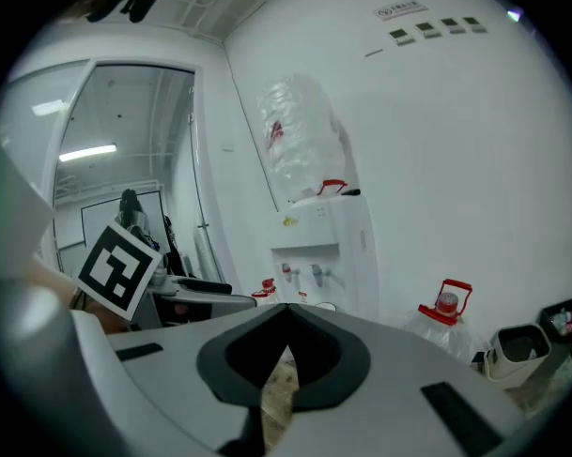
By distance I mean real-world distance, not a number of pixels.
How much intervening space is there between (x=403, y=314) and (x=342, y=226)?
1.739 feet

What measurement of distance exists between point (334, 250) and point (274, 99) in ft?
1.635

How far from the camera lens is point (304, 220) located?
0.351 meters

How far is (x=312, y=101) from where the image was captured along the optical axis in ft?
1.161

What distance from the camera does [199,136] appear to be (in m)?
0.764

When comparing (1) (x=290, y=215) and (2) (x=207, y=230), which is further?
(2) (x=207, y=230)

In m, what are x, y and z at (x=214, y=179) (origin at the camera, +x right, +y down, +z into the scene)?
(-0.454, -0.309, 0.826)

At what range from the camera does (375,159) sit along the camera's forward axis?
0.427 m

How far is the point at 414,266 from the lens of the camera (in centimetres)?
39.8

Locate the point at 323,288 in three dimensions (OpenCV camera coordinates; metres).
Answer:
(0.112, 0.181, 0.398)

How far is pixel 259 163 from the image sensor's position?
2.584 ft

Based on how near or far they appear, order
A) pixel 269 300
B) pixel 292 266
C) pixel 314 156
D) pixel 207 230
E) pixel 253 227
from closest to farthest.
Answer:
pixel 314 156, pixel 292 266, pixel 269 300, pixel 207 230, pixel 253 227

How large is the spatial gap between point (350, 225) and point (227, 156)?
3.082 ft

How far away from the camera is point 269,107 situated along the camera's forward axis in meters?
0.389

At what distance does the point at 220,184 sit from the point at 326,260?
0.803 m

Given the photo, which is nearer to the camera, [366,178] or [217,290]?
[217,290]

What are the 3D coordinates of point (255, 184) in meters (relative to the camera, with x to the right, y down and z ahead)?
(-0.193, -0.273, 0.848)

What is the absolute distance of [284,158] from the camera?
0.400 m

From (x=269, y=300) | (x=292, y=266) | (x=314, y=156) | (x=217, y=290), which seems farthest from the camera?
(x=269, y=300)

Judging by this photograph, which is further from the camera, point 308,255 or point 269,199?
point 269,199

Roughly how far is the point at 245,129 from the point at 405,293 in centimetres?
123.2

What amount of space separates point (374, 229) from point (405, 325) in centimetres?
39.8

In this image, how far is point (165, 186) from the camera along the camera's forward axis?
3136mm
